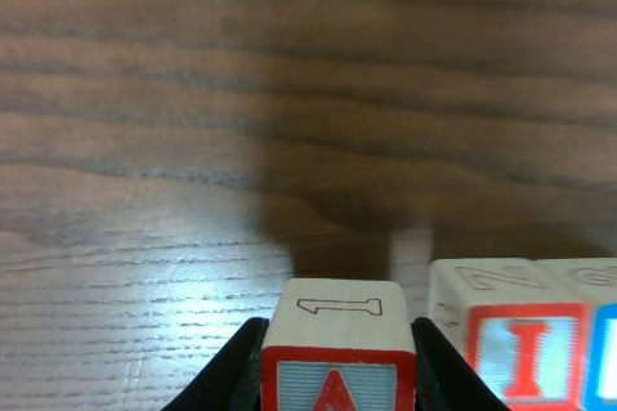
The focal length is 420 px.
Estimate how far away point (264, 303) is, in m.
0.12
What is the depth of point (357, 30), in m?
0.11
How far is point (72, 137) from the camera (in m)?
0.11
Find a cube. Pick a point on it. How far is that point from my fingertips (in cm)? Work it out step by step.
Where the fingertips would meet: pixel (328, 341), depth ≈ 9.5 cm
Cube: pixel (338, 344), depth ≈ 7.9 cm
Ahead = object depth - fingertip depth = 7.9 - 9.5 = -1.6 cm
Right of the fingertips ≈ 0.2 cm
Down from the fingertips ≈ -0.5 cm
Straight-line distance = √(ahead² + right² + down²) = √((-1.6)² + 0.2² + (-0.5)²) = 1.7 cm
